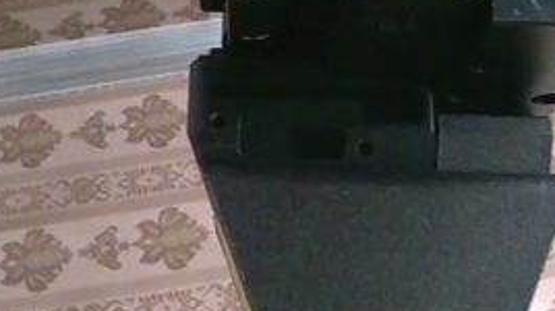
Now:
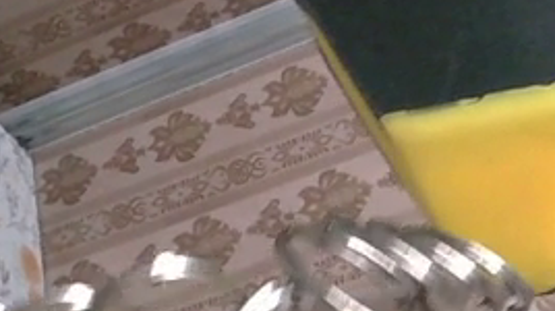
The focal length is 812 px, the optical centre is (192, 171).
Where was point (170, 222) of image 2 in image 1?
[2, 228]
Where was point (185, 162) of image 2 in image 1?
[29, 169]
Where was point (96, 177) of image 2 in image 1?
out of view
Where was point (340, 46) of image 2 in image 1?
[260, 281]
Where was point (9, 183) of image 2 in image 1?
out of view
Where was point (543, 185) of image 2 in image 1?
out of view
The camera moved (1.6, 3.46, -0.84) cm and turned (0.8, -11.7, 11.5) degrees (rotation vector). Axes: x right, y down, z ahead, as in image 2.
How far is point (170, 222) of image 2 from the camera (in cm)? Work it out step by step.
Match in image 1: (2, 228)
Lens distortion: small
Corrected for the turn = (2, 228) rotated by (-0.8, 11.7, -11.5) degrees = (186, 257)
Shift in y = 257 - 222 = 35 px
Pixels from centre = 257 - 171 = 86 px
Depth = (focal length * move down - pixels from centre * move ahead) / shift = (812 * 3.46 - 86 * (-0.84)) / 35 = (2809.52 - (-72.24)) / 35 = 2881.76 / 35 = 82.3 cm
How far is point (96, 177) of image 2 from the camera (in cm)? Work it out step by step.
Match in image 1: out of view, so can't triangulate
Depth by eye ≈ 90.3 cm
